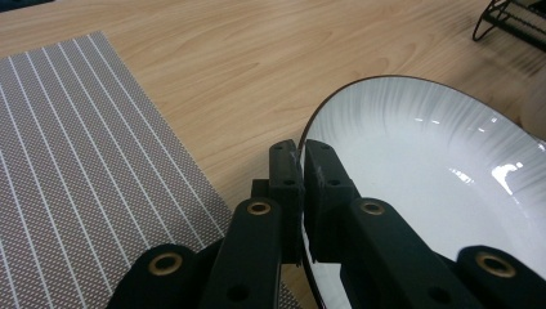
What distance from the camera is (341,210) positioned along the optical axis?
7.7 cm

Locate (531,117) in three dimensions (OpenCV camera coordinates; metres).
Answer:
(0.186, -0.027, 0.200)

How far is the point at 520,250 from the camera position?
0.563ft

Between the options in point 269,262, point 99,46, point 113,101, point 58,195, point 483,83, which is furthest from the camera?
point 483,83

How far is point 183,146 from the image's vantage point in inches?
7.95

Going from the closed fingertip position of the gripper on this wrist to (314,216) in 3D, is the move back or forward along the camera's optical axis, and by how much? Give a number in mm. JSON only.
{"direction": "back", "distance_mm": 30}

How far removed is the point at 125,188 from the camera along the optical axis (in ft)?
0.588

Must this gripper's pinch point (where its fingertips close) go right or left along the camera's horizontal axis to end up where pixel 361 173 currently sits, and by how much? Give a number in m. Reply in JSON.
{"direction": "right", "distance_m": 0.052}

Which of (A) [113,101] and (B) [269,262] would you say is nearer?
(B) [269,262]

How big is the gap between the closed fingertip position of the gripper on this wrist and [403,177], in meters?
0.115

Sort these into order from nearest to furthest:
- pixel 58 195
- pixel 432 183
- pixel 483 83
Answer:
pixel 58 195 → pixel 432 183 → pixel 483 83

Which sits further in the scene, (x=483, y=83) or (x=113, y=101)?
(x=483, y=83)

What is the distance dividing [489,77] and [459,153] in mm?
140

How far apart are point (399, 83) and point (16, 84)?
297 millimetres

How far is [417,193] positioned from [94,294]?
202 mm

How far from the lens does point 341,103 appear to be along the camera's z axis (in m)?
0.190

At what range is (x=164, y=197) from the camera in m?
0.178

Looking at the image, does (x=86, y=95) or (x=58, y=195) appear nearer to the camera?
(x=58, y=195)

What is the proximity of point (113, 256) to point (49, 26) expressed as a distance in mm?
245

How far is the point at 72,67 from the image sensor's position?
237mm

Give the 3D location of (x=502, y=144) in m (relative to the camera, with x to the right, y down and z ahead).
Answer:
(0.158, -0.007, 0.190)

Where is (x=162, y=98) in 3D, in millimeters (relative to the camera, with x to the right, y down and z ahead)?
(-90, -46, 227)

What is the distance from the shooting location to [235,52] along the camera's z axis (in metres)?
0.268

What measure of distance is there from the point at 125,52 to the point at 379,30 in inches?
10.42

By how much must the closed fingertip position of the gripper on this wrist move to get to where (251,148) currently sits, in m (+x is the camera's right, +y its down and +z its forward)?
(-0.025, -0.012, 0.092)

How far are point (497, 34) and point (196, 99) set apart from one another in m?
0.358

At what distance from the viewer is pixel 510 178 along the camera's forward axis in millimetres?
188
